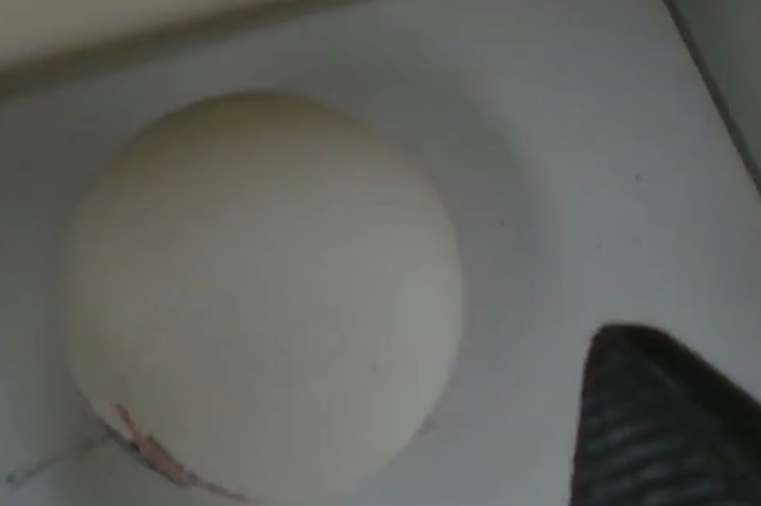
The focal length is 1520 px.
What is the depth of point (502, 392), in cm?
17.8
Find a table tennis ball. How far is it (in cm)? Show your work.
Position in the image: (262, 248)
Endpoints: (262, 96), (262, 501)
Apparent span = 501 - 96 = 405 px
True span ≈ 3.7 cm
Distance from the camera = focal length * true span / apparent span = 1520 * 3.7 / 405 = 13.9 cm
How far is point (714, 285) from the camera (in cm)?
19.2
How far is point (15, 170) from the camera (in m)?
0.17
